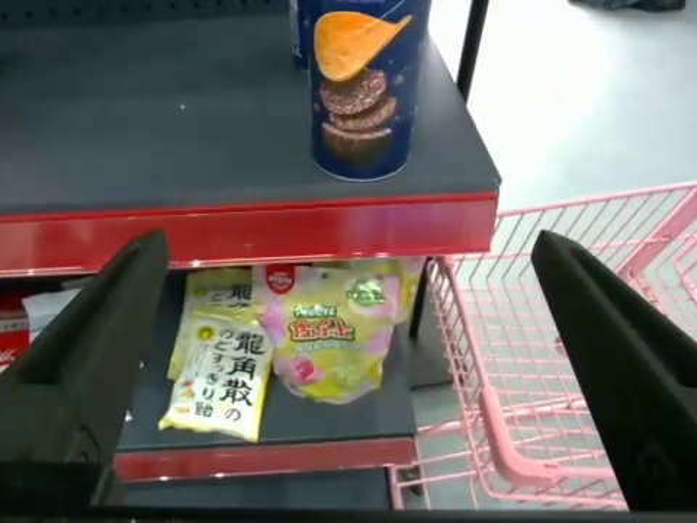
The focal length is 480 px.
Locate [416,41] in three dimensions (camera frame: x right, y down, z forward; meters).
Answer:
(0.034, -0.114, 0.254)

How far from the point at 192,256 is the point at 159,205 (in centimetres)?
3.8

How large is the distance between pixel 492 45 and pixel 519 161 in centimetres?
90.6

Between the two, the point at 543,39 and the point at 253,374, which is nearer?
the point at 253,374

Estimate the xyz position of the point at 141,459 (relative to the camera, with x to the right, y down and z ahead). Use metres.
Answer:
(-0.271, 0.260, 0.612)

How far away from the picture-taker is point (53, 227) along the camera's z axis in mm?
295

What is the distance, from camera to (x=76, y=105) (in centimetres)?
38.2

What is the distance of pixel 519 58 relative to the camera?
8.061 feet

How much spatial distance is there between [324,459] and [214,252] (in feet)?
1.403

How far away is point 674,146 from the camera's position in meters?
2.037

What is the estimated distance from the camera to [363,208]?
1.007 ft

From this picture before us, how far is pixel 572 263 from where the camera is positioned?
0.107m

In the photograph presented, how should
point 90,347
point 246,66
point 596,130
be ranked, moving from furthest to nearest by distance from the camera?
point 596,130
point 246,66
point 90,347

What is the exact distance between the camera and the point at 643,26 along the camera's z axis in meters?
2.669

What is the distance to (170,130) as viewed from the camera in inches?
13.90

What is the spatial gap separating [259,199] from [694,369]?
25.2 cm

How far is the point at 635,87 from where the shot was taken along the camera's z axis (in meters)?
2.311

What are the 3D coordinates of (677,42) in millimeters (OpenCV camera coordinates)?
(1643, -1100, 2565)

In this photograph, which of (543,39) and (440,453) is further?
(543,39)

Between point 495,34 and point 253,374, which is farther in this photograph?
point 495,34

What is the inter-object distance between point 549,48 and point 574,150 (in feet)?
2.689

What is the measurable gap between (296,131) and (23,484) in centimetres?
31.6

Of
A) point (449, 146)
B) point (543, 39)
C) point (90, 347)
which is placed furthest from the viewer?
point (543, 39)
